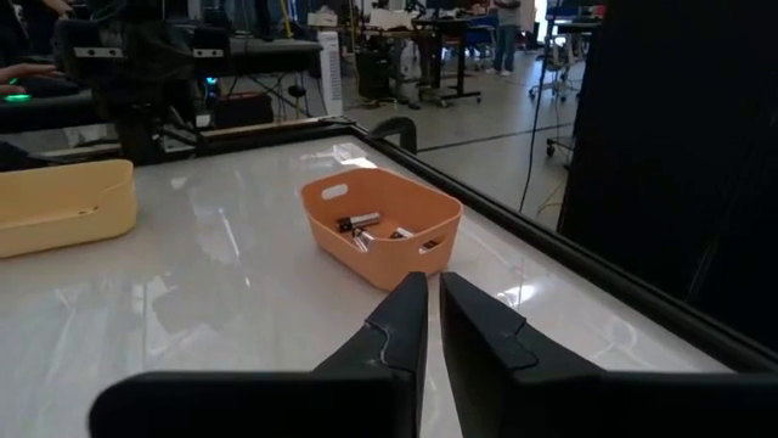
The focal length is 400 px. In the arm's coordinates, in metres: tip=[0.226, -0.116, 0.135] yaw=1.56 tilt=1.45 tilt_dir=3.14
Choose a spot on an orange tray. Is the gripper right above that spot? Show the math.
Orange tray: at (366, 190)
Going straight down, the gripper lands: below the picture
Error right in the picture ~ -0.041 m
Error up in the picture ~ 0.311 m
Picture right, in the arm's axes = (cos(yaw), sin(yaw)) = (cos(1.56), sin(1.56)) = (0.011, 1.000)
Picture up, in the arm's axes = (-sin(yaw), cos(yaw)) = (-1.000, 0.011)
Move = error right * picture right + error up * picture up = -0.041 * (0.011, 1.000) + 0.311 * (-1.000, 0.011) = (-0.311, -0.038) m
Goal = tip + move = (0.226, -0.116) + (-0.311, -0.038) = (-0.085, -0.154) m
Distance to move = sqrt((-0.311)**2 + (-0.038)**2) = 0.313 m
Lined up (within 0.02 m)? 0.313 >= 0.02, so no
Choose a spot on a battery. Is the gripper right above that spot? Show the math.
Battery: at (349, 223)
Going straight down, the gripper lands: below the picture
Error right in the picture ~ -0.058 m
Error up in the picture ~ 0.278 m
Picture right, in the arm's axes = (cos(yaw), sin(yaw)) = (cos(1.56), sin(1.56)) = (0.011, 1.000)
Picture up, in the arm's axes = (-sin(yaw), cos(yaw)) = (-1.000, 0.011)
Move = error right * picture right + error up * picture up = -0.058 * (0.011, 1.000) + 0.278 * (-1.000, 0.011) = (-0.279, -0.055) m
Goal = tip + move = (0.226, -0.116) + (-0.279, -0.055) = (-0.053, -0.171) m
Distance to move = sqrt((-0.279)**2 + (-0.055)**2) = 0.284 m
Lined up (within 0.02 m)? 0.284 >= 0.02, so no
